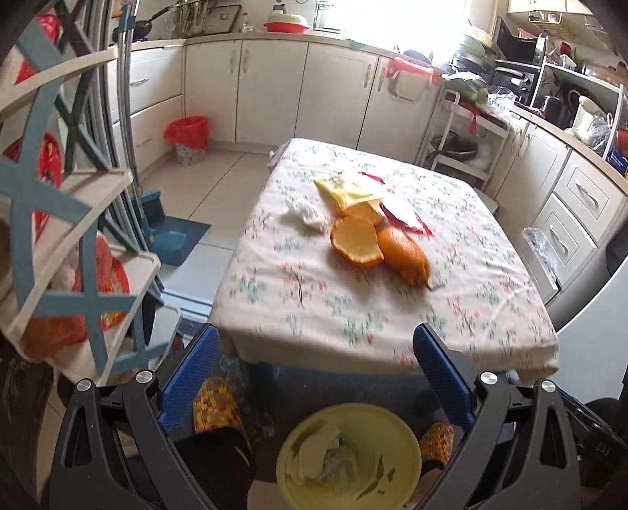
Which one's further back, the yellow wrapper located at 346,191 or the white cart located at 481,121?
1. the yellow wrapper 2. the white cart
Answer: 2
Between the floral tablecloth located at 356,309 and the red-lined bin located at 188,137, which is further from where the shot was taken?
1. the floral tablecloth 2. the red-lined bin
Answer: 2
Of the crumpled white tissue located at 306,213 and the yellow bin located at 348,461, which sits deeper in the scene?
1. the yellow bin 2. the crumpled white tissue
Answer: 1
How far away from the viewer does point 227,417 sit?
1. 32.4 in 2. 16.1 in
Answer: 2
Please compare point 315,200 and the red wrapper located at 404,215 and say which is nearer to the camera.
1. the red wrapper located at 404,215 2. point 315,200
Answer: 1
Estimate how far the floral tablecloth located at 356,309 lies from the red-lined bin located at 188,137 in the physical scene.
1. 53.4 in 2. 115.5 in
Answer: 1
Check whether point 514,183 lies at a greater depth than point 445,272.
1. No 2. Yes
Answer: 2
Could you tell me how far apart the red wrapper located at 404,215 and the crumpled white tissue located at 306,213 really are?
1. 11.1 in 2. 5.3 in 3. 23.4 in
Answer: 2
